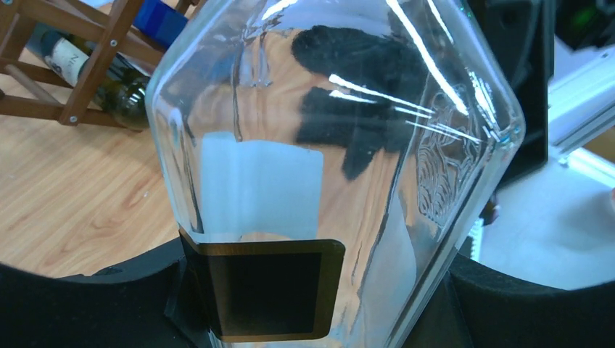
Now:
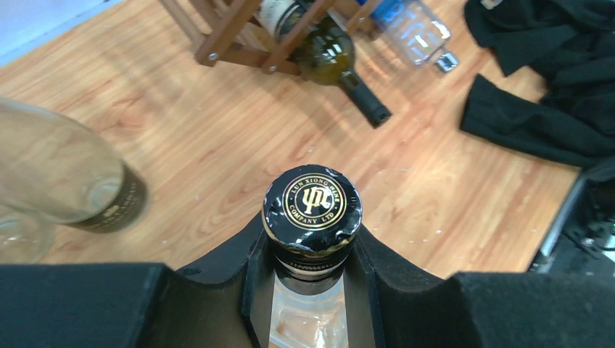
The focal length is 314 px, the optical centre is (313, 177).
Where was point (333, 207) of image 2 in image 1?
moved
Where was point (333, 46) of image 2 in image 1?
[138, 91]
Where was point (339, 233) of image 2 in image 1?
moved
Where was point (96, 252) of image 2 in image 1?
out of view
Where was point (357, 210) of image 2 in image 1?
moved
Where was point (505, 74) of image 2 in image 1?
hidden
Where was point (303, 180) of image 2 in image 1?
moved
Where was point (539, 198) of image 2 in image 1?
hidden
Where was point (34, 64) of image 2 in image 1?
out of view
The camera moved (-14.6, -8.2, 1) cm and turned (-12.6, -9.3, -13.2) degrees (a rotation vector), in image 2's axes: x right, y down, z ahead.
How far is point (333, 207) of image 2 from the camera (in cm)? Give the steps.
Same point in image 1: it moved, so can't triangulate
Estimated depth ≈ 9.7 cm
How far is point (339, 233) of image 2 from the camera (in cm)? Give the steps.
Same point in image 1: it moved, so can't triangulate
Estimated depth ≈ 9.4 cm
